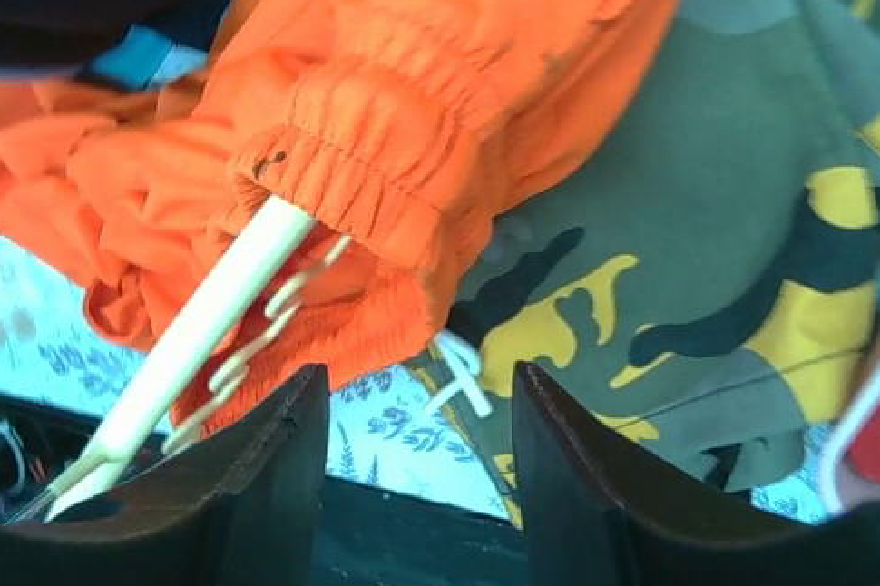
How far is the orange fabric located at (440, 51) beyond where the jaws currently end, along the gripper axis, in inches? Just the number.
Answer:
3.3
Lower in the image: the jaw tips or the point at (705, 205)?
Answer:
the jaw tips
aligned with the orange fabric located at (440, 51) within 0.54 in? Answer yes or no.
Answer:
no
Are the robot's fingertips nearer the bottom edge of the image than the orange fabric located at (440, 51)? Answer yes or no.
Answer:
yes
